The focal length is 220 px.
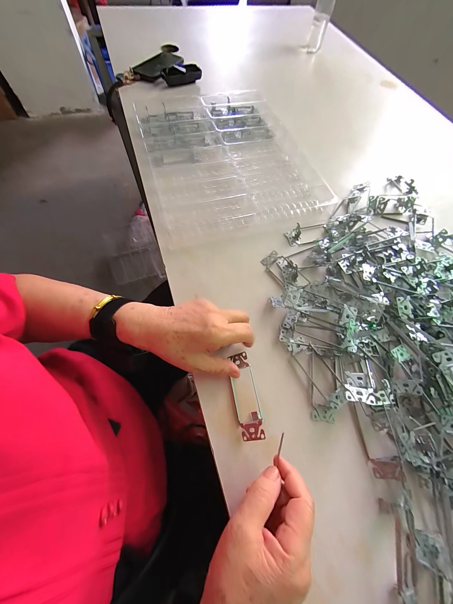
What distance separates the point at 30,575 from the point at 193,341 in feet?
0.63

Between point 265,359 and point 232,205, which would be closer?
point 265,359

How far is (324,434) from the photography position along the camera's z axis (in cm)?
29.3

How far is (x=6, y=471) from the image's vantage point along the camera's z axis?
5.94 inches

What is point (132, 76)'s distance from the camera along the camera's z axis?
0.63 meters

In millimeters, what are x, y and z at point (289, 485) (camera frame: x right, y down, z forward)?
(64, 185, 225)

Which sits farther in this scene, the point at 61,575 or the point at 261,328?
the point at 261,328

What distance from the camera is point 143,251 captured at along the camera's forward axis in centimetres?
121.0

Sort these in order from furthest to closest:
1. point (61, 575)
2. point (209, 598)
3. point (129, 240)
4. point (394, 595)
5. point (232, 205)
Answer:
point (129, 240) > point (232, 205) > point (394, 595) > point (209, 598) > point (61, 575)

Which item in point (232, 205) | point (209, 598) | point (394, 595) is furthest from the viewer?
point (232, 205)

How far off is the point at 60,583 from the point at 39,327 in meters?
0.27

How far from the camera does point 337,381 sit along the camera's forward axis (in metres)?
0.32

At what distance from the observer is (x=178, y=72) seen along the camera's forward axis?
0.62 metres

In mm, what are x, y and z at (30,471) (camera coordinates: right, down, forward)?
(-142, 122, 160)

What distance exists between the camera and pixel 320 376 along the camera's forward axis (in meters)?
0.32

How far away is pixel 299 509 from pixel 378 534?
0.13 meters

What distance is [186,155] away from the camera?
0.50 meters

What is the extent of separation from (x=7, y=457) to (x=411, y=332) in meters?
0.47

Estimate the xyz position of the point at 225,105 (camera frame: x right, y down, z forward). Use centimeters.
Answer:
(-0.1, -49.5, 55.9)

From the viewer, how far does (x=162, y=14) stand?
901mm

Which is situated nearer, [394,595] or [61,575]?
[61,575]

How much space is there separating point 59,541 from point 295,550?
183 mm

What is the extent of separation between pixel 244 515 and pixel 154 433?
0.23 meters
